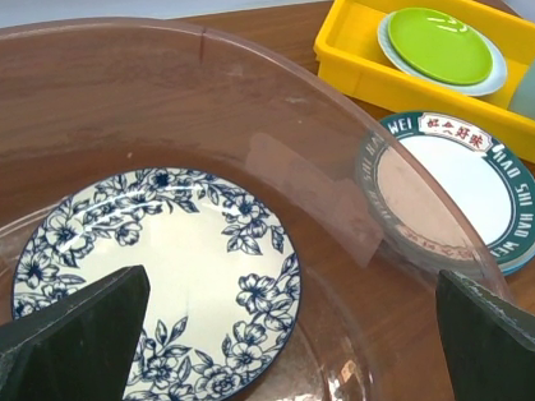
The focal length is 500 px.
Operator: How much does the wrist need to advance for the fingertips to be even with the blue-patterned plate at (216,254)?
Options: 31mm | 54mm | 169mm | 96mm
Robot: 169mm
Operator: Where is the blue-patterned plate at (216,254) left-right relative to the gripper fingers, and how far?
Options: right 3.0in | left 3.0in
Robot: left 3.0in
